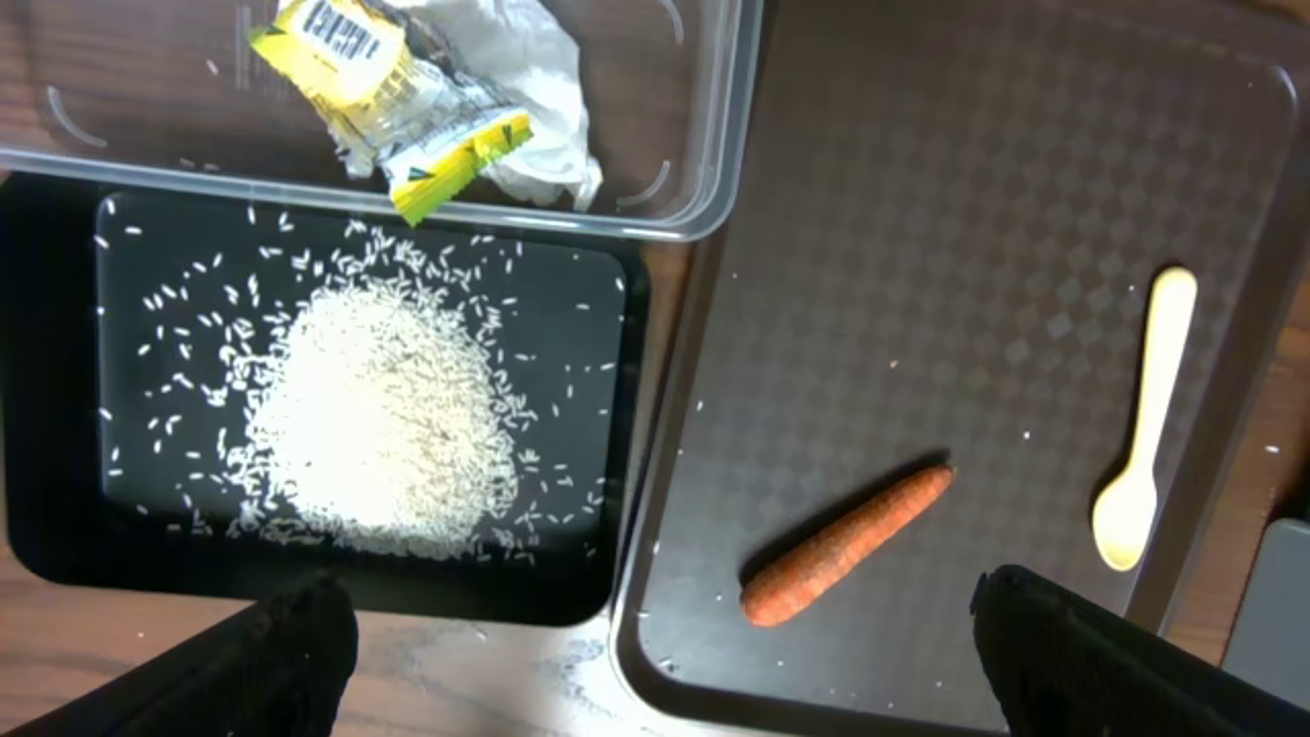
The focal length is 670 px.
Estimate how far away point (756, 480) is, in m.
0.348
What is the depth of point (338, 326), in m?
0.321
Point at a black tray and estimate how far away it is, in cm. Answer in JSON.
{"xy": [1016, 150], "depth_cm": 32.7}
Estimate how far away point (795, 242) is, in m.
0.328
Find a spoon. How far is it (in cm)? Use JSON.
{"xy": [1126, 502], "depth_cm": 35.5}
